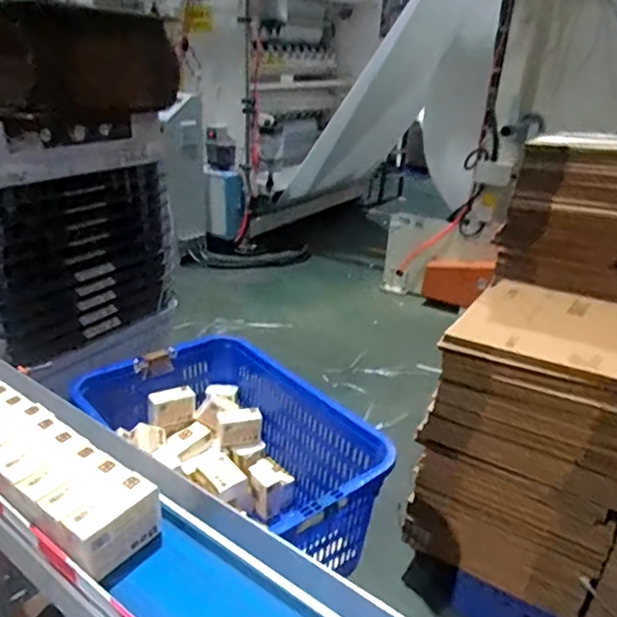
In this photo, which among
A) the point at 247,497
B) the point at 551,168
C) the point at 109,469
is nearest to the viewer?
the point at 109,469

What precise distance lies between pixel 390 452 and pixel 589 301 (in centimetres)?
82.6

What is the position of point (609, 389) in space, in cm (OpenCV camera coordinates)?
(68.1, 18.6, 125.0)

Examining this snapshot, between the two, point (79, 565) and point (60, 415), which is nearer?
point (79, 565)

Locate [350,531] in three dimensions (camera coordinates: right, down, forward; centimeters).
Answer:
(9.1, 48.4, 115.9)

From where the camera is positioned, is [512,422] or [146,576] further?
[512,422]

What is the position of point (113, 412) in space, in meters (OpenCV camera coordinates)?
(-0.516, 0.278, 1.415)

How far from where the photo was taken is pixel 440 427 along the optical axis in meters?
1.507

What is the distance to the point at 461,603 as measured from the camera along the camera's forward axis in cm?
157.9

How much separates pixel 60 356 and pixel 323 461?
0.779 meters

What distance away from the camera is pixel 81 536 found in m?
0.638

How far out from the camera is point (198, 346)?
5.115ft

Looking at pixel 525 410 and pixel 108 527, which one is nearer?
pixel 108 527

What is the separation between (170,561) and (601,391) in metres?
1.031

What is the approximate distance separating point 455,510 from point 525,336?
21.63 inches

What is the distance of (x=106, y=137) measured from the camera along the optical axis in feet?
4.804

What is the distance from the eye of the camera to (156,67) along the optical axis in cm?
140.2

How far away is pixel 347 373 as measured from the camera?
2705 millimetres

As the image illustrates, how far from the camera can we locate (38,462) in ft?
2.431

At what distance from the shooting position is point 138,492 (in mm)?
699

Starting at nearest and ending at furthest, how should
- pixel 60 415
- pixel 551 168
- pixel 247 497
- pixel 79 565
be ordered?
pixel 79 565
pixel 60 415
pixel 247 497
pixel 551 168

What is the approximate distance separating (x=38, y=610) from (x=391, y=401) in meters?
1.688

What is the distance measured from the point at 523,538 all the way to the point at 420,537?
0.302 meters
